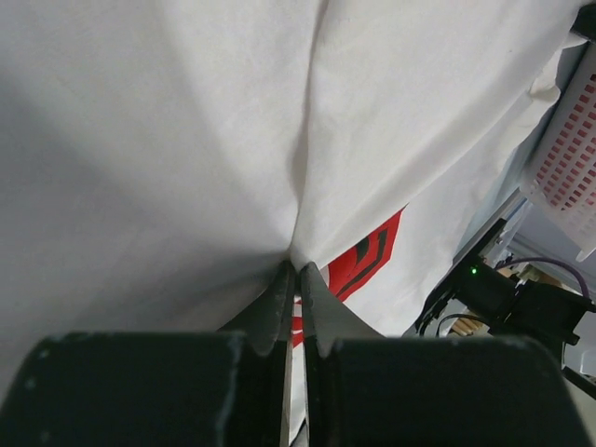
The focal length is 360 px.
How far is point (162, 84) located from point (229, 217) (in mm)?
45

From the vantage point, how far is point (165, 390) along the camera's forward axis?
3.2 cm

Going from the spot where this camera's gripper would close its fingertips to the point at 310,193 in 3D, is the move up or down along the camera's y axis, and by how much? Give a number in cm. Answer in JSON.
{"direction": "up", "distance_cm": 3.0}

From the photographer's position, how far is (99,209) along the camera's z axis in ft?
0.247

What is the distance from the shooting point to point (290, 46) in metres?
0.089

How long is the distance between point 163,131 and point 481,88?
0.536ft

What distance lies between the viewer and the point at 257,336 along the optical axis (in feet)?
0.250

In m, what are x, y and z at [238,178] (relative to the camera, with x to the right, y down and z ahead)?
(-0.017, -0.013, 0.101)

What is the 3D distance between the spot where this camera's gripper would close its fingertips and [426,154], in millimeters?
84

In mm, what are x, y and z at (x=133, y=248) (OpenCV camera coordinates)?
(-41, 5, 88)

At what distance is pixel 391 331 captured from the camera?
362mm

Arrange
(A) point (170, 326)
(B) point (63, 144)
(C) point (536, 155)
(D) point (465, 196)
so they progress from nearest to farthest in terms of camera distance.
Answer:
(B) point (63, 144), (A) point (170, 326), (D) point (465, 196), (C) point (536, 155)

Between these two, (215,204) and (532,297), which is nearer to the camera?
(215,204)

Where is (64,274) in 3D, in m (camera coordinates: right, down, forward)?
(-0.051, 0.010, 0.078)

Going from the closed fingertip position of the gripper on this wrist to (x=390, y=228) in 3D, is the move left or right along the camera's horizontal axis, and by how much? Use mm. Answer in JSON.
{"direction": "right", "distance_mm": 54}

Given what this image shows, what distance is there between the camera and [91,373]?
3.2 cm

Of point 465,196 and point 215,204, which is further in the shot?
point 465,196

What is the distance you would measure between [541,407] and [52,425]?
0.041 m

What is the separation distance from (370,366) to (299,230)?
10.6cm

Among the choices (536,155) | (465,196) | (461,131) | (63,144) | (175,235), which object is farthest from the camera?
(536,155)

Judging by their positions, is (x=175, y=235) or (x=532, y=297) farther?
(x=532, y=297)

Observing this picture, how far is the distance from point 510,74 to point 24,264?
0.712 ft

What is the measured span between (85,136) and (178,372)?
5.1 centimetres

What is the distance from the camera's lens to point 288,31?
0.086 metres

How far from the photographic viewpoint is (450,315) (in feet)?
1.623

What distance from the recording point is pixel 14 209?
0.063m

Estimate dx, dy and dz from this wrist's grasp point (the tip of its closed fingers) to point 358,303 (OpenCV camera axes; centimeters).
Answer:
(4.1, 3.5, 10.2)
